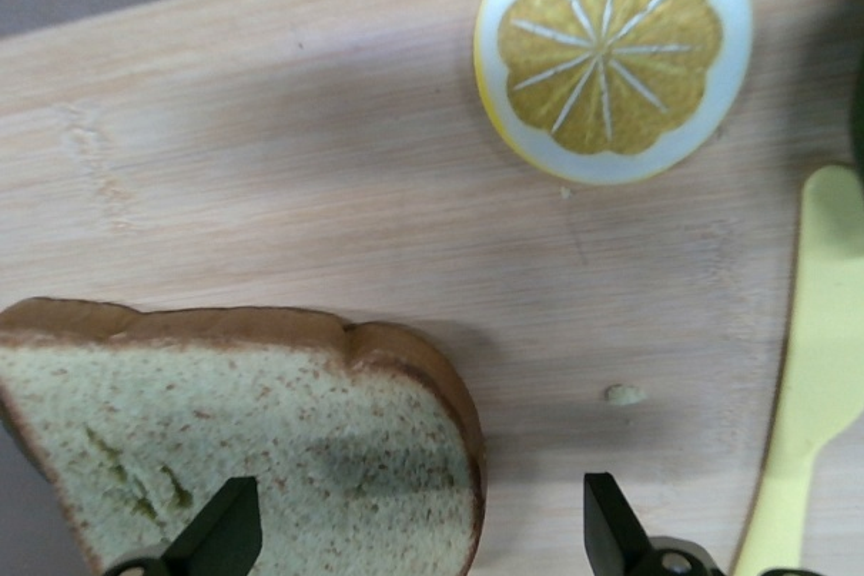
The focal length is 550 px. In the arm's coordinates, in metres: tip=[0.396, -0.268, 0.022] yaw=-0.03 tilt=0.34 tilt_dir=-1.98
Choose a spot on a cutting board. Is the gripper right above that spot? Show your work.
Cutting board: at (274, 140)
Where the gripper would land: (423, 482)
Error right in the picture ≈ -0.037 m
Error up in the picture ≈ 0.098 m
Picture right, in the arm's axes = (cos(yaw), sin(yaw)) = (cos(-0.03), sin(-0.03)) = (1.000, -0.030)
Picture up, in the arm's axes = (-sin(yaw), cos(yaw)) = (0.030, 1.000)
Move = error right × picture right + error up × picture up = -0.037 × (1.000, -0.030) + 0.098 × (0.030, 1.000) = (-0.034, 0.099) m
New position = tip + move = (0.396, -0.268) + (-0.034, 0.099) = (0.362, -0.169) m
Length of the move = √((-0.034)² + 0.099²) = 0.105 m
Lined up (within 0.02 m)? 0.105 ≥ 0.02, so no
